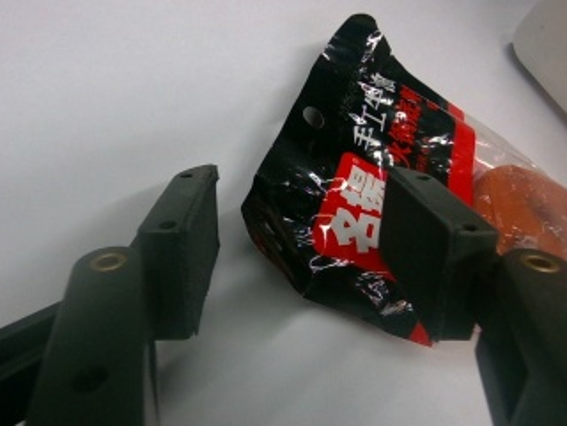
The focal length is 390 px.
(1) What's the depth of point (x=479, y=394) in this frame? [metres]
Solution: Somewhere near 0.119 metres.
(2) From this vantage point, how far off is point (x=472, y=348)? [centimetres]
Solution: Point (x=472, y=348) sits about 12.5 centimetres away.
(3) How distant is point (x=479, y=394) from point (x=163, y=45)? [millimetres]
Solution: About 157 millimetres, straight-line.
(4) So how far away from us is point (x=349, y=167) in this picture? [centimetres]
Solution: The depth is 12.5 centimetres.
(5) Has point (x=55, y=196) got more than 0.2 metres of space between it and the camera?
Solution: no
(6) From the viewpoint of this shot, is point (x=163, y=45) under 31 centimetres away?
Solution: yes
